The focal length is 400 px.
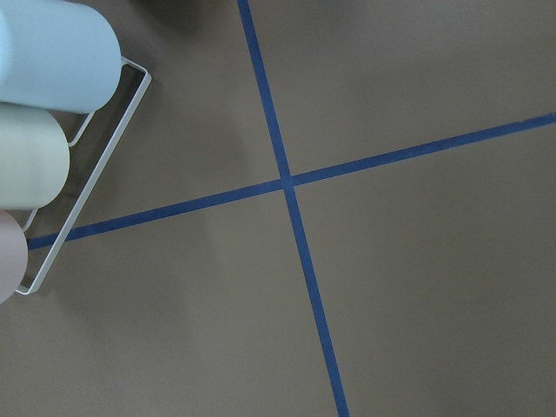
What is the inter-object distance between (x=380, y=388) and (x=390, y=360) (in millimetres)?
27

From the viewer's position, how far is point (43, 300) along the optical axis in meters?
0.367

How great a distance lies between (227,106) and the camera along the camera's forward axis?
378 millimetres

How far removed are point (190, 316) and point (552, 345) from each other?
1.138 feet

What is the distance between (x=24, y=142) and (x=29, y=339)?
0.673 ft

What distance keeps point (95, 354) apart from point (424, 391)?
0.307m

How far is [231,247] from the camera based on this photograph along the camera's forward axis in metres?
0.375

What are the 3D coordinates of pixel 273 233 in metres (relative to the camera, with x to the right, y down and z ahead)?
(-0.005, 0.021, 0.377)

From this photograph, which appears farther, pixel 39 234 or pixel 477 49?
pixel 477 49

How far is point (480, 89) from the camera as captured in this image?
38.9 cm

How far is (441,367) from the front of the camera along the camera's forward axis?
38.2cm

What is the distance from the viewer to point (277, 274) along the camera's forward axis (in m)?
0.377

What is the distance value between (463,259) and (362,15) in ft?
0.826

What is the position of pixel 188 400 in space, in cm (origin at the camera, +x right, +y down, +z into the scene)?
(-8.3, 17.5, 37.1)

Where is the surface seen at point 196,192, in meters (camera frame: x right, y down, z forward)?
(-0.076, -0.017, 0.375)

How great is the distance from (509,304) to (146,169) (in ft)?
1.201

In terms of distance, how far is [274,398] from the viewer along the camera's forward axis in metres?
0.374

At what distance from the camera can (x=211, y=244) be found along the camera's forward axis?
0.375 m

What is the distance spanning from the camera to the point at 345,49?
1.260ft
